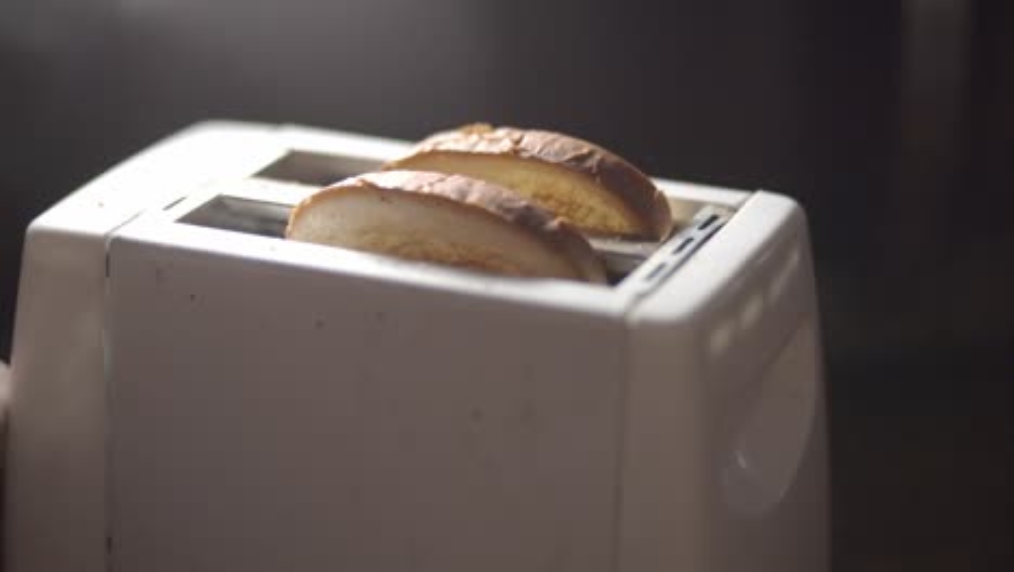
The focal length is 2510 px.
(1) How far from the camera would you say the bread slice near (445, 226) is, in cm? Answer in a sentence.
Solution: The camera is 76.9 centimetres from the bread slice near (445, 226).
